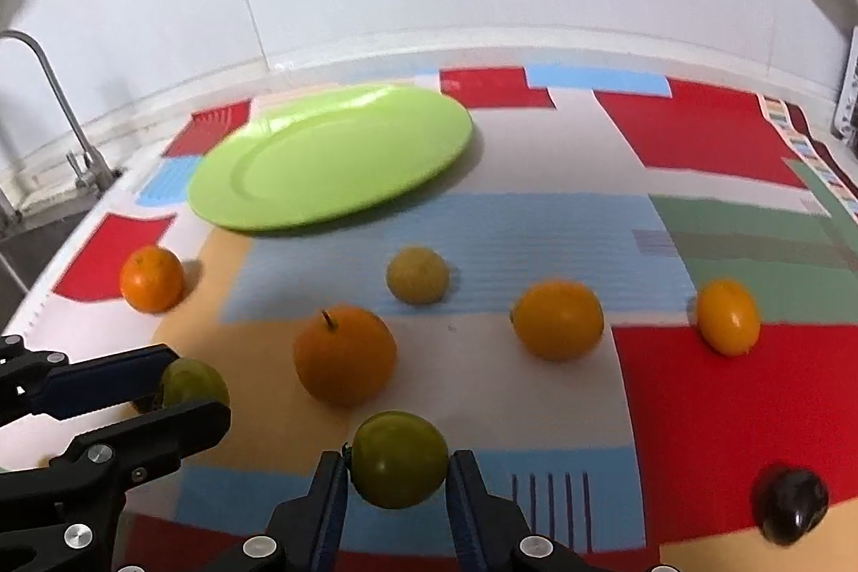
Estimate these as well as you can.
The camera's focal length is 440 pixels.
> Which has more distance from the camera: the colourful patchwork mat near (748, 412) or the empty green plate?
Looks like the empty green plate.
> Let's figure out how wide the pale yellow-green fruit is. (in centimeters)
The pale yellow-green fruit: about 3.0 centimeters.
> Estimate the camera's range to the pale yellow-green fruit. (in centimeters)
Roughly 19.1 centimeters from the viewpoint.
